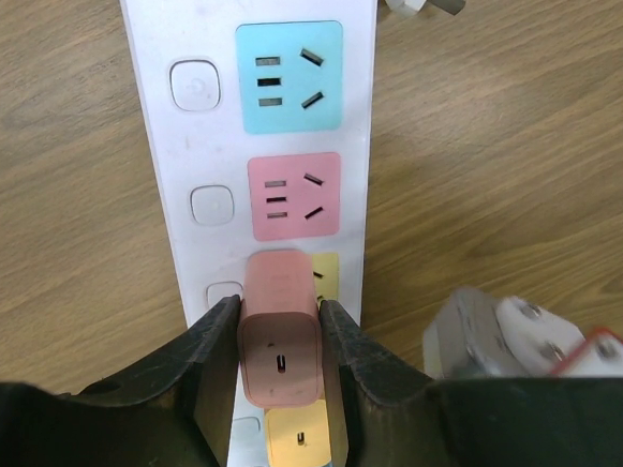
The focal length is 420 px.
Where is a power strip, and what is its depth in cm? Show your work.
Pixel: (255, 85)
Edges: (153, 160), (368, 160)
Size in pixels = 368 − 153 = 215 px
Real size ≈ 7.4 cm
Distance from the camera = focal length × real size ÷ size in pixels = 420 × 7.4 ÷ 215 = 14.5 cm
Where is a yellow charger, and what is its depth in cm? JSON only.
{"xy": [298, 441], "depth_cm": 16.9}
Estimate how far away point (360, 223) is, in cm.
16.2
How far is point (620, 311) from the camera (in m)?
0.263
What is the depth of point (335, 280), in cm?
17.3
